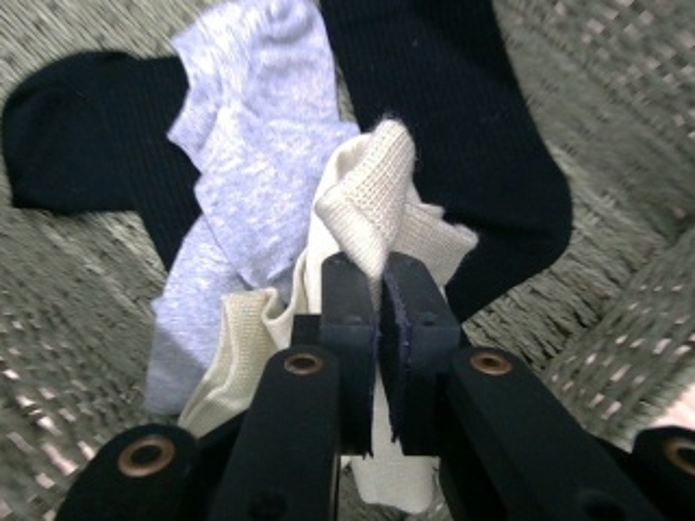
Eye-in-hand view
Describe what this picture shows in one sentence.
A black two-jawed gripper is at a cream sock lying on top of grey and black socks on a woven grey-green surface.
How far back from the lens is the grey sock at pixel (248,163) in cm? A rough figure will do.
19cm.
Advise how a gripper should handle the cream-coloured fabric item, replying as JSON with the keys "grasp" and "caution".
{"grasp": "Pinch a raised fold of the fabric between the jaws and lift gently", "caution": "Avoid catching the other fabric items lying underneath"}
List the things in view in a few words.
Black, grey and cream socks, woven surface, black gripper
